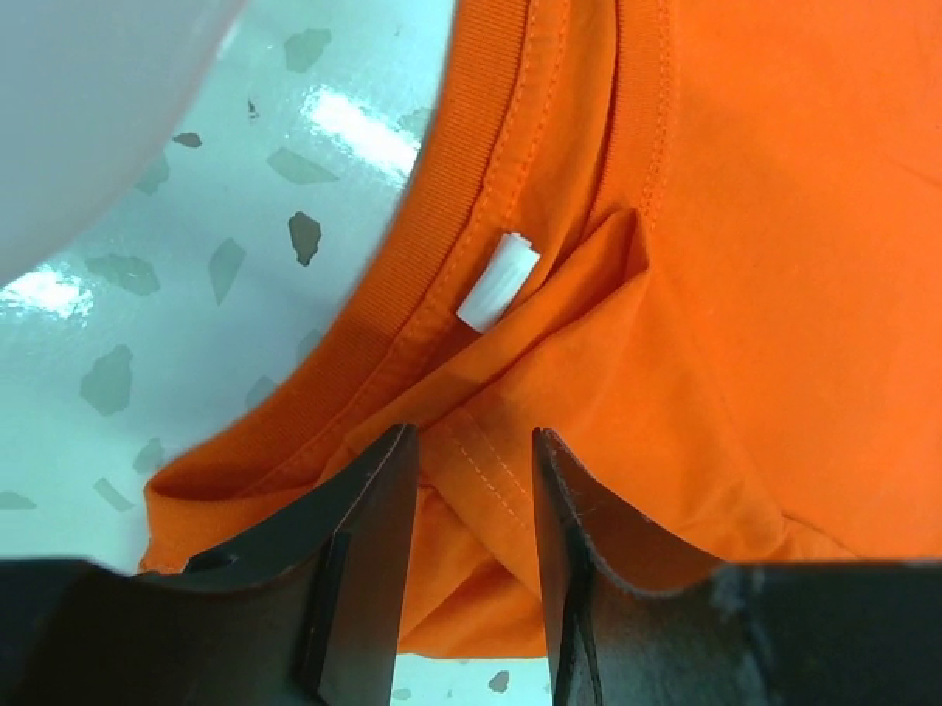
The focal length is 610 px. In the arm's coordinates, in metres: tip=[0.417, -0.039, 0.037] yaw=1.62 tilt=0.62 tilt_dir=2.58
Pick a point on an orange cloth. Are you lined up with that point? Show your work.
Orange cloth: at (739, 154)
Going straight down, the gripper lands at: (464, 426)
Gap right in the picture ≈ 0.095 m
Gap up in the picture ≈ 0.064 m
Picture right, in the arm's axes = (cos(yaw), sin(yaw)) = (cos(1.62), sin(1.62)) = (-0.049, 0.999)
Picture up, in the arm's axes = (-sin(yaw), cos(yaw)) = (-0.999, -0.049)
Move = gap right × picture right + gap up × picture up = 0.095 × (-0.049, 0.999) + 0.064 × (-0.999, -0.049) = (-0.069, 0.092) m
New position = tip + move = (0.417, -0.039) + (-0.069, 0.092) = (0.348, 0.053) m
Distance to move = √((-0.069)² + 0.092²) = 0.115 m
Lined up (within 0.02 m)? 0.115 ≥ 0.02, so no
